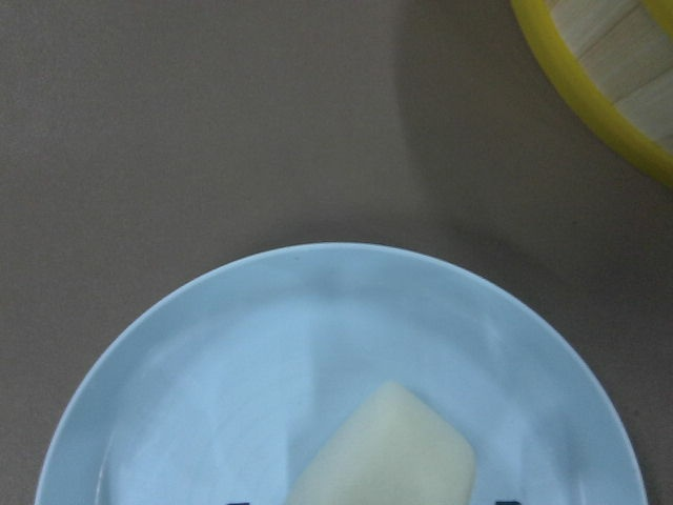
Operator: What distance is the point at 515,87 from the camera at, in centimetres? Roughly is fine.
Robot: around 17 centimetres
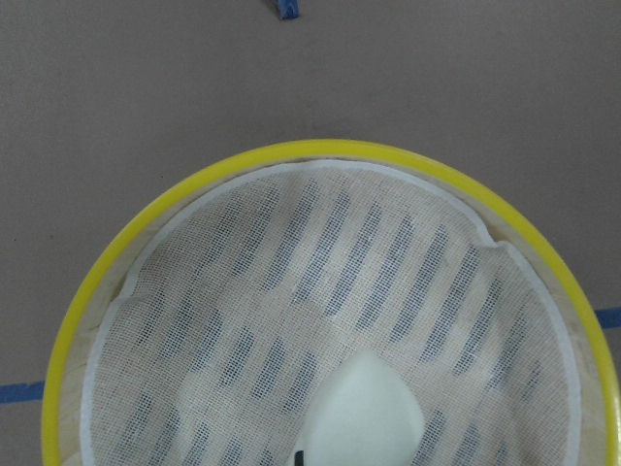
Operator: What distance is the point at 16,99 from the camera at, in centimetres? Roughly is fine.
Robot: around 23 centimetres
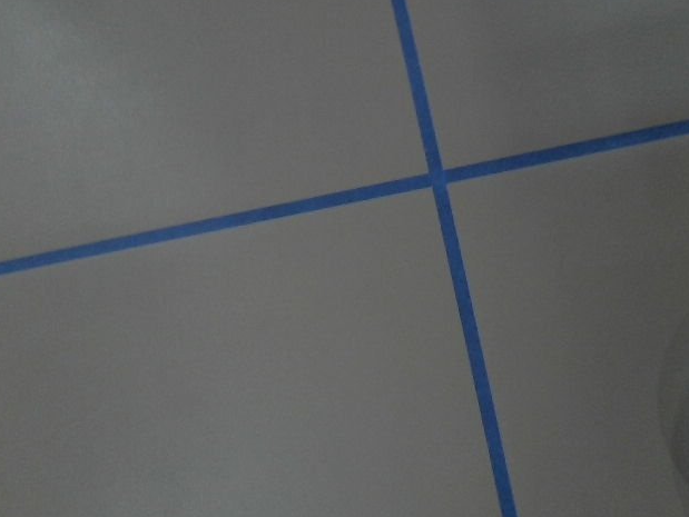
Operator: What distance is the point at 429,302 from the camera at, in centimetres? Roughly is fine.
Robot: around 34 centimetres
